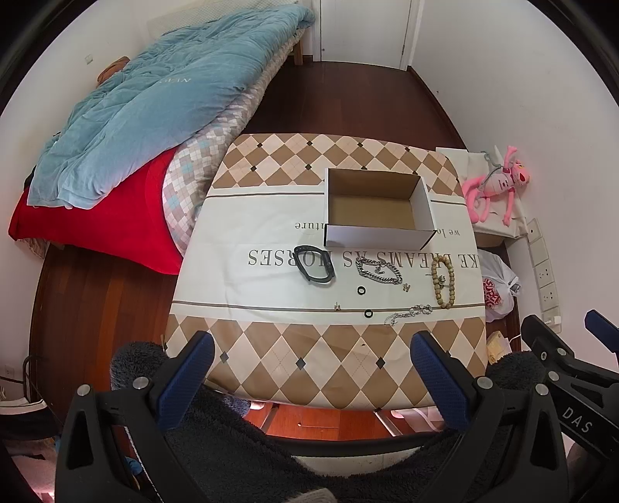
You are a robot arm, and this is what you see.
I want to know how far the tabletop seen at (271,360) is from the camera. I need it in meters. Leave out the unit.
0.335
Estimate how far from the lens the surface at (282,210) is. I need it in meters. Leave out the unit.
0.441
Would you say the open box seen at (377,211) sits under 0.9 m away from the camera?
yes
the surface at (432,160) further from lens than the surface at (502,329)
no
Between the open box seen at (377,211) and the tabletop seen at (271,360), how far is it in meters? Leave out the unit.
0.324
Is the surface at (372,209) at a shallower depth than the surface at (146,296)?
yes
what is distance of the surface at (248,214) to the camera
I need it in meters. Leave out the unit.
0.438
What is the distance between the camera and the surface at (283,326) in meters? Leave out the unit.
0.356
